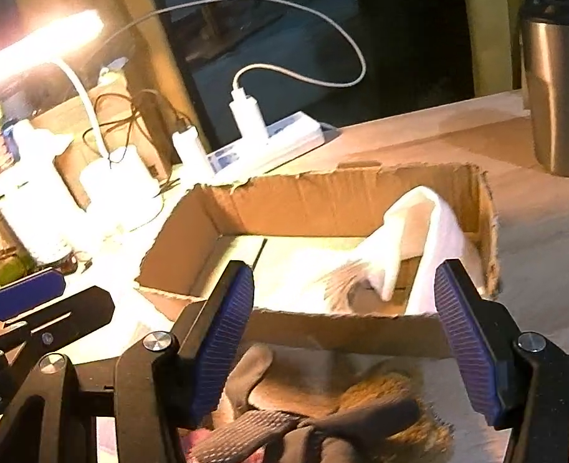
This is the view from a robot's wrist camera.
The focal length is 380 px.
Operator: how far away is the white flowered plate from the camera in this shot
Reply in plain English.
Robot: This image doesn't seem to have a white flowered plate in it.
